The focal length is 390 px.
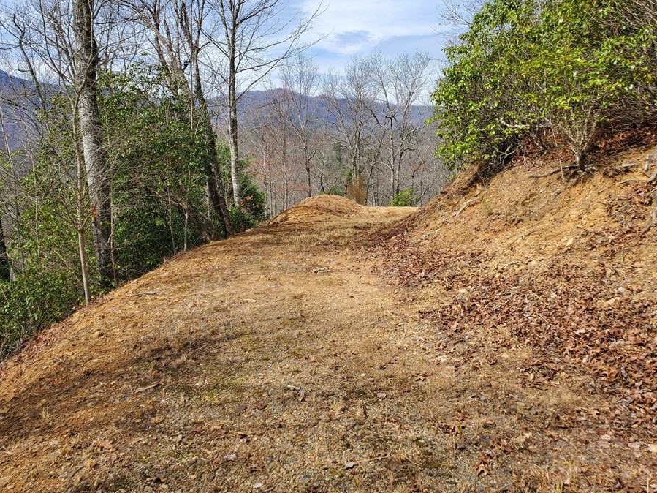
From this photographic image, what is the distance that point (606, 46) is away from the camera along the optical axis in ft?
15.8

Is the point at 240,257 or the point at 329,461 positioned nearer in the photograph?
the point at 329,461

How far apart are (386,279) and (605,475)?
160 inches

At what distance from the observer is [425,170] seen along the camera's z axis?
40.6 metres

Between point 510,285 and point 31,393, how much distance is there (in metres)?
5.18

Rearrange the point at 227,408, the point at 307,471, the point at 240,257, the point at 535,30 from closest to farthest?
the point at 307,471, the point at 227,408, the point at 535,30, the point at 240,257

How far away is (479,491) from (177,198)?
867 centimetres

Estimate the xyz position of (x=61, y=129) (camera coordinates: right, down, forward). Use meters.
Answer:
(-5.11, -2.23, 7.15)

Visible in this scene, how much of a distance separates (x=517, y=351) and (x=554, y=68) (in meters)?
3.96

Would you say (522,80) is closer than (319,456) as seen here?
No

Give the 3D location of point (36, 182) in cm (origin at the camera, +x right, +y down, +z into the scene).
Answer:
(-548, -120, 700)

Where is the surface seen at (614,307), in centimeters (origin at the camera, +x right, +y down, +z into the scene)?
(262, 56, 369)

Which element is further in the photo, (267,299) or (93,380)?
(267,299)

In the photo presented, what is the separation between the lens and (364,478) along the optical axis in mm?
2395

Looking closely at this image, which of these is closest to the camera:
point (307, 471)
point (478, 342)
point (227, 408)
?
point (307, 471)

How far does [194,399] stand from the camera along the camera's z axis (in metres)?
3.27

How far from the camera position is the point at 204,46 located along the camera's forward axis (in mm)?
9984

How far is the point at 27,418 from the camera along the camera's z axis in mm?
3094

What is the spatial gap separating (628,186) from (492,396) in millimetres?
3664

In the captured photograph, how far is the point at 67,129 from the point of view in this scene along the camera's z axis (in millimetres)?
6522

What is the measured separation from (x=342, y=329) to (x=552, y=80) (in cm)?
456

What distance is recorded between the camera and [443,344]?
3994 mm

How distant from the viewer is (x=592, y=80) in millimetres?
4850
